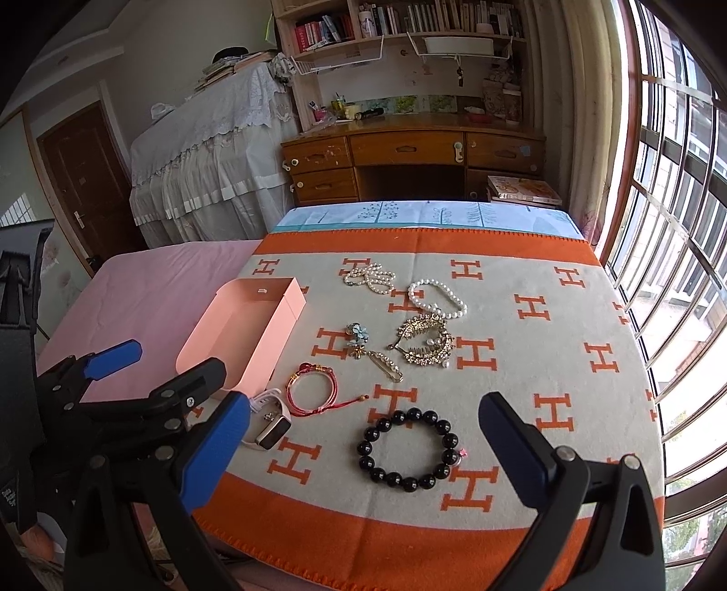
1. Does pixel (393,184) lie farther from the camera than pixel (341,336)?
Yes
2. Which of these two is further from the camera: pixel (219,175), pixel (395,250)? Answer in a sentence.
Given pixel (219,175) and pixel (395,250), the farther one from the lens is pixel (219,175).
3. Can you tell how far pixel (401,184) is from the camera? Answer in a sentence.
The range from the camera to pixel (401,184) is 54.4 inches.
4. the camera and pixel (227,166) more than 30 inches apart?
Yes
5. Camera distance of pixel (320,391)? Answer in a sentence.
The z-distance from the camera to pixel (320,391) is 11.7 inches.
6. Pixel (401,184) to pixel (341,336), how far? Answer in a sentence.
As the crow flies, pixel (401,184) to pixel (341,336) is 50.6 inches.
7. In three-dimensional space, how far apart are pixel (395,250) and pixel (393,184)? Answer in a sentence.
Pixel (393,184) lies at a distance from pixel (395,250) of about 44.5 inches.
8. Pixel (219,175) to pixel (227,166), how far? Answer in a sentence.
In the real scene, pixel (219,175) and pixel (227,166) are separated by 3.0 inches, point to point.
